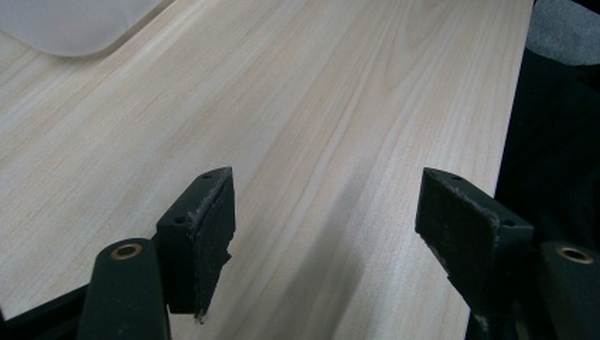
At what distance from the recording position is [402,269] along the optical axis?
129 millimetres

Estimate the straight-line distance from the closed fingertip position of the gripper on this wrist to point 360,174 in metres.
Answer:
0.04

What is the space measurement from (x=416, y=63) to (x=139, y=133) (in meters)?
0.15

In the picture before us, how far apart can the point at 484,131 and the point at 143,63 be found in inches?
7.13

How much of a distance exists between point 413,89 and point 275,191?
9.9 centimetres

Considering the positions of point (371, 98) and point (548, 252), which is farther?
point (371, 98)

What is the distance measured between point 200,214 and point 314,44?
0.13m

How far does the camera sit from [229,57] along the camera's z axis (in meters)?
0.16

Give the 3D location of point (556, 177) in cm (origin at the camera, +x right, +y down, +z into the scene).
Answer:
(20.8, 0.6, 24.7)

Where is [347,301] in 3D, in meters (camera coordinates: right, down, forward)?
(0.019, 0.051, 0.120)

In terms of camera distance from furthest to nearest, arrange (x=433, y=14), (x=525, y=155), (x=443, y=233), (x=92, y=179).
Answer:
(x=525, y=155) → (x=433, y=14) → (x=92, y=179) → (x=443, y=233)

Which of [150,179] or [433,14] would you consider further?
[433,14]

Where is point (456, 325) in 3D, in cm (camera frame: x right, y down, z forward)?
(6.3, 6.2, 12.3)

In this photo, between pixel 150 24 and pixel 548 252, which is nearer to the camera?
pixel 548 252

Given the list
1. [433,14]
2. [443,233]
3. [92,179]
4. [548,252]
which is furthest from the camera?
[433,14]

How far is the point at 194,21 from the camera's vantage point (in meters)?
0.17

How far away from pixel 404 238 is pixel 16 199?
15.6 centimetres

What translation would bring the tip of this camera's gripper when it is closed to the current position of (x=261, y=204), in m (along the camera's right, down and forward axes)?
(-0.026, 0.007, 0.017)

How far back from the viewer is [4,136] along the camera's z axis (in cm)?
12.4

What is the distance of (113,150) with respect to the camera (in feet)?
0.42

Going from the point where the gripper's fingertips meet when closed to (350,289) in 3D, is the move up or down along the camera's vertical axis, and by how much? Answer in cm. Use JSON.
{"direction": "down", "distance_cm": 4.0}

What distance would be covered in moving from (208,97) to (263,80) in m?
0.03

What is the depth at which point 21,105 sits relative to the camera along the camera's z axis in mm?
131

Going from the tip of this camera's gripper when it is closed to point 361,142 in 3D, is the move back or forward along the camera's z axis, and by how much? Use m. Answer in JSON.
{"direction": "forward", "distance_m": 0.038}

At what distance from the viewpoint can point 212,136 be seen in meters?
0.14

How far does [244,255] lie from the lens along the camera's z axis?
0.397 feet

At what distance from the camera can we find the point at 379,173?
0.478 ft
